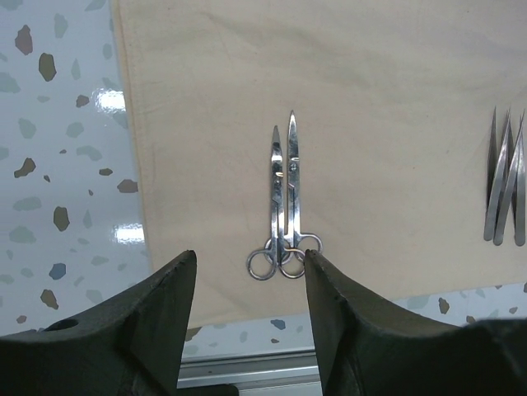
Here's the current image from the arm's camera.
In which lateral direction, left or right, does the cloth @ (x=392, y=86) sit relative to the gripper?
right
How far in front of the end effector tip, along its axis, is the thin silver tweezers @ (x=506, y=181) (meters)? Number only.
0.140
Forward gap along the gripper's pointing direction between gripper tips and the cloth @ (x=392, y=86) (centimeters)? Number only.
18.4
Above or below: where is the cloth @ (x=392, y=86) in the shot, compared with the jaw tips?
above
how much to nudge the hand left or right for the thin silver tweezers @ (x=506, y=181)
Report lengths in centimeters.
right: 24.3
